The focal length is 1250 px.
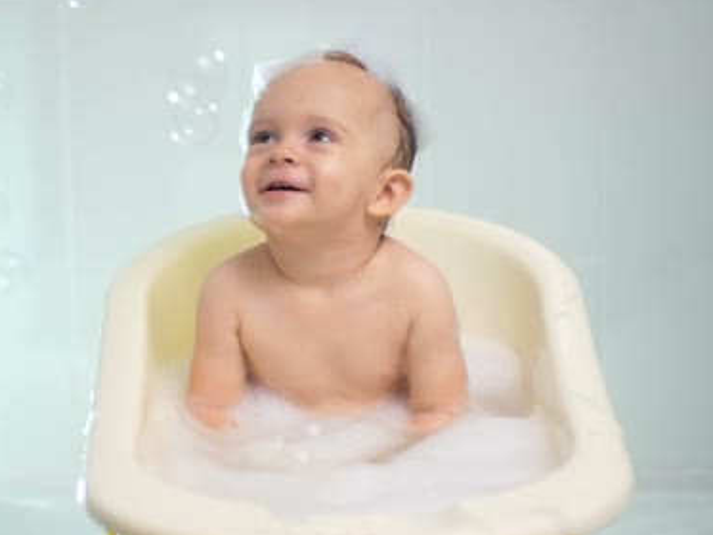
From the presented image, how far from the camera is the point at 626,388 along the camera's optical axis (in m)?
1.67

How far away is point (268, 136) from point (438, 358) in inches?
9.4

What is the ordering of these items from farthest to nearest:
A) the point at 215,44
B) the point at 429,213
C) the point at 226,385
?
the point at 215,44 → the point at 429,213 → the point at 226,385

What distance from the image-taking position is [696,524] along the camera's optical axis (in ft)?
5.16

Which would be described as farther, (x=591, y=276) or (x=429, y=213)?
(x=591, y=276)

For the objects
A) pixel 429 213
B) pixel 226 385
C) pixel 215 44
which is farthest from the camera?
pixel 215 44

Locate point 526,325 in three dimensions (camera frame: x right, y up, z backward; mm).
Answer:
(156, -54, -1157)

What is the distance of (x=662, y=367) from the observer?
65.7 inches

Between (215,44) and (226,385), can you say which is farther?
(215,44)

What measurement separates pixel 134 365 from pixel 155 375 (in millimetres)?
156

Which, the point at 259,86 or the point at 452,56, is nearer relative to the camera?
the point at 259,86

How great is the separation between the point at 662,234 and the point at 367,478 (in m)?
0.85

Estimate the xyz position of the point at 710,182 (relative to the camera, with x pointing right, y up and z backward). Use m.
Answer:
(0.45, 0.11, -1.62)

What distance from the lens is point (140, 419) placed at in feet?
2.96

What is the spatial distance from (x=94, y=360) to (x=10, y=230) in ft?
0.67

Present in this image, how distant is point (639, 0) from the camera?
1575mm

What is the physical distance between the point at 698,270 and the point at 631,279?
9 centimetres

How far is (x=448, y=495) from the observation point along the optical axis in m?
0.85

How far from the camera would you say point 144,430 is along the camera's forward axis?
3.04ft

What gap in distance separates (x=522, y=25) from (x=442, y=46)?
0.10 meters

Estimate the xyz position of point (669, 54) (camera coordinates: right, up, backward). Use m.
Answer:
(0.40, 0.27, -1.59)

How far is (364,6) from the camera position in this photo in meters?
1.57

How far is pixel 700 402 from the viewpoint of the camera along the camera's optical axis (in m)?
1.68
